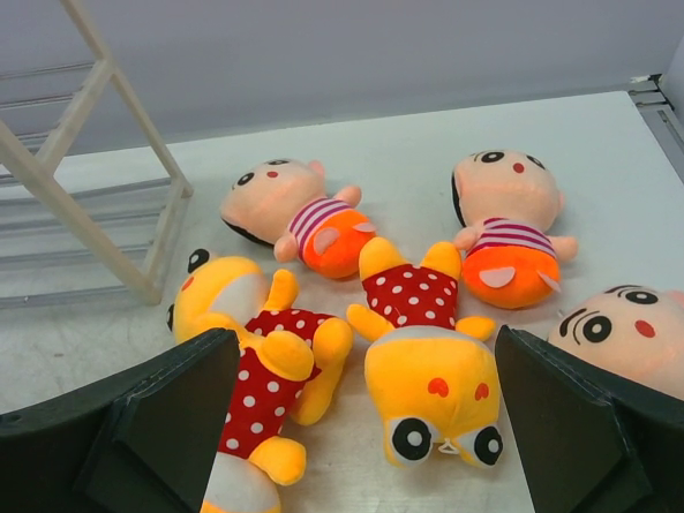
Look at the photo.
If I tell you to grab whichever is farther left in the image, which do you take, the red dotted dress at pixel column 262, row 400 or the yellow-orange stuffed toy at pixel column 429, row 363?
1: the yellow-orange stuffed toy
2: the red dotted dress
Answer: 2
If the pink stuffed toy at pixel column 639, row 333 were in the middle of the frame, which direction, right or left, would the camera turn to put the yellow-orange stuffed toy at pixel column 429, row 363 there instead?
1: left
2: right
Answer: 1
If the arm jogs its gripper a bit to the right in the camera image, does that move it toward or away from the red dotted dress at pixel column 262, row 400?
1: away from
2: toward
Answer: 1
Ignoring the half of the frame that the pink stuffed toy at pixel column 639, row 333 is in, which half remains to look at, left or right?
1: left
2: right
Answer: 1
